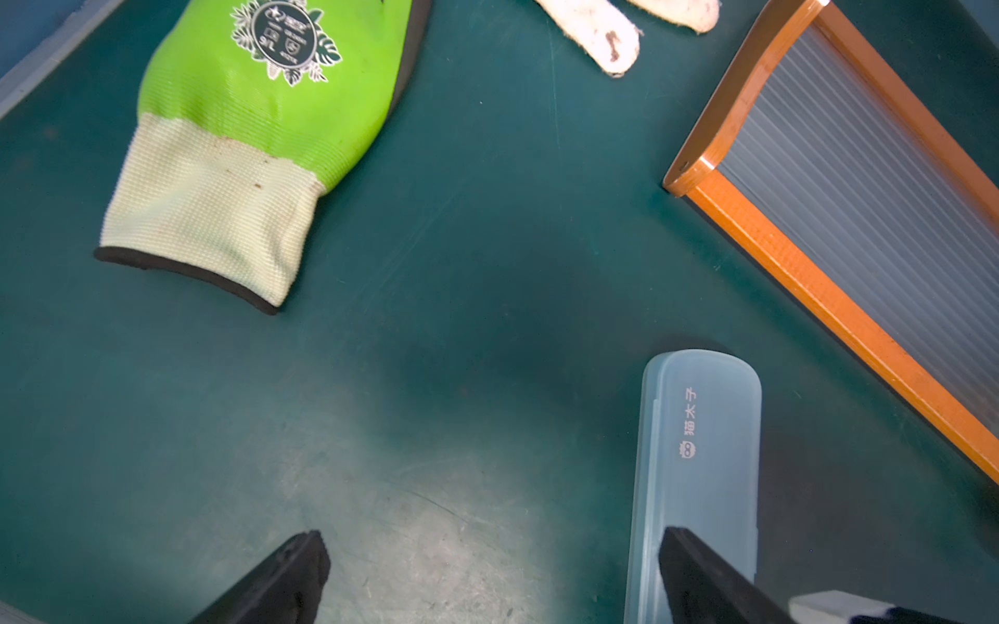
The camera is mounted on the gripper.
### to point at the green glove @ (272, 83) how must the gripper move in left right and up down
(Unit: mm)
Left by 105 millimeters, up by 114 millimeters.

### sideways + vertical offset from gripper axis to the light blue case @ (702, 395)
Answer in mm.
Right by 121 millimeters, down by 32 millimeters.

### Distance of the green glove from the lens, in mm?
Roughly 165 millimeters.

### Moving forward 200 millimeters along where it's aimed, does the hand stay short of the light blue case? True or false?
False.

